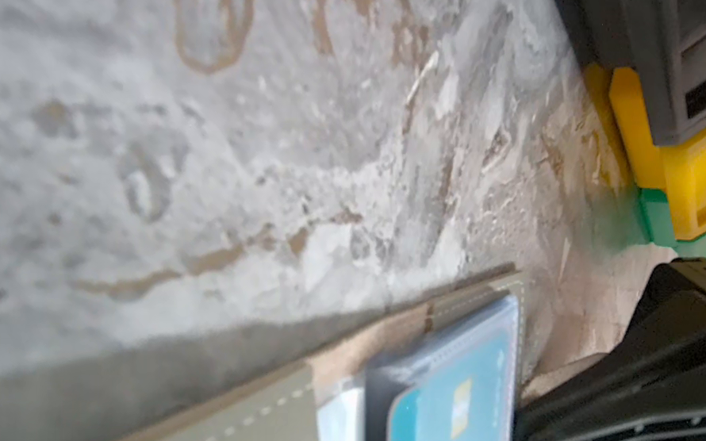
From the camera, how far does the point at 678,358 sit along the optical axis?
0.155 meters

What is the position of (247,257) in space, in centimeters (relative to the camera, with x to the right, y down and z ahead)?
(-1.4, 0.5, 7.4)

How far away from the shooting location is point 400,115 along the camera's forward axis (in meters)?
0.102

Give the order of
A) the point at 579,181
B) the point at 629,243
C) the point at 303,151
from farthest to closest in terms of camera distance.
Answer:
the point at 629,243 → the point at 579,181 → the point at 303,151

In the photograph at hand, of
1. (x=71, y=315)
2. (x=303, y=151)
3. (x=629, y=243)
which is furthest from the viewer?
(x=629, y=243)

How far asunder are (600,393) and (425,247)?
82 millimetres

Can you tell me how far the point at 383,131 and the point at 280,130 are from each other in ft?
0.083

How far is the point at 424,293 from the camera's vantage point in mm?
113

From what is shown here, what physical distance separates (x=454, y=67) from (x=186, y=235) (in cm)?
7.3

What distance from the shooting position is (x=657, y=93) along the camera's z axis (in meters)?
0.164

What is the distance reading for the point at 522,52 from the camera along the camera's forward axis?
0.147 m

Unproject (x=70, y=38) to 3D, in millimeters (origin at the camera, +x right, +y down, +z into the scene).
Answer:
(-26, -16, 55)

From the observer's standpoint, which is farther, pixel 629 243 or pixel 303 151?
pixel 629 243

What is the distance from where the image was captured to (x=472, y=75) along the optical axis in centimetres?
12.4

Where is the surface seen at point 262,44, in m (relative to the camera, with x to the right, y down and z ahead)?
(-0.012, -0.021, 0.074)

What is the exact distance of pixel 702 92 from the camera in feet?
0.572

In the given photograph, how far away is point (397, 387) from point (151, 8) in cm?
6.3

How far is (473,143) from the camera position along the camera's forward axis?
127 mm

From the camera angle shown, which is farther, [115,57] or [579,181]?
[579,181]

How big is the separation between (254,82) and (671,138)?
0.167 m

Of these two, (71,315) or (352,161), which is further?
(352,161)

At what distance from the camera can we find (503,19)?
13.6 cm

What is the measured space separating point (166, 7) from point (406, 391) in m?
0.064
